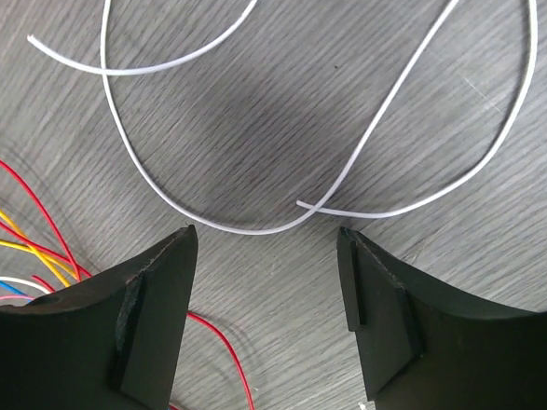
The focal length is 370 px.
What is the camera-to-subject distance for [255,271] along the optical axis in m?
0.166

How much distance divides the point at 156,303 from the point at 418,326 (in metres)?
0.068

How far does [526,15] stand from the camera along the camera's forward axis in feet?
0.375

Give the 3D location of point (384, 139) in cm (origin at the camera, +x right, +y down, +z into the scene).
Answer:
(4.2, -2.5, 13.6)

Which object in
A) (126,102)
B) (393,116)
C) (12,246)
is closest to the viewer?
(393,116)

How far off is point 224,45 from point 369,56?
0.054m

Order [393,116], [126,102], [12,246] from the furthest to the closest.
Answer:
[12,246], [126,102], [393,116]

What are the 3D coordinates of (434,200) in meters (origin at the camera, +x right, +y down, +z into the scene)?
(0.062, -0.002, 0.139)

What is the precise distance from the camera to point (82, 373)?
0.065m

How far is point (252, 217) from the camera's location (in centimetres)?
15.8

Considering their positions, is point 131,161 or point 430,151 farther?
point 131,161

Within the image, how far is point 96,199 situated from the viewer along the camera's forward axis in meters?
0.172

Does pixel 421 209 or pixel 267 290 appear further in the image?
pixel 267 290

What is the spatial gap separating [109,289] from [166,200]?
8.3 centimetres

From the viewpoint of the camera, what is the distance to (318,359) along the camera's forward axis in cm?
17.4

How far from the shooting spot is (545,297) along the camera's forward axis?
14.2cm

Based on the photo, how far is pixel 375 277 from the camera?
106 mm

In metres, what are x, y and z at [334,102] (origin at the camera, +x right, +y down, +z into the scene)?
(0.023, -0.038, 0.135)

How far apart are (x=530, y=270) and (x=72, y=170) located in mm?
200

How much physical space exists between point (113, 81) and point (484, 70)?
5.60 inches

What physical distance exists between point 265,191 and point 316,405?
0.113 metres

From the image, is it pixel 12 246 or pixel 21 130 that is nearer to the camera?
pixel 21 130

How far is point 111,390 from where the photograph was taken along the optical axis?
0.077 meters
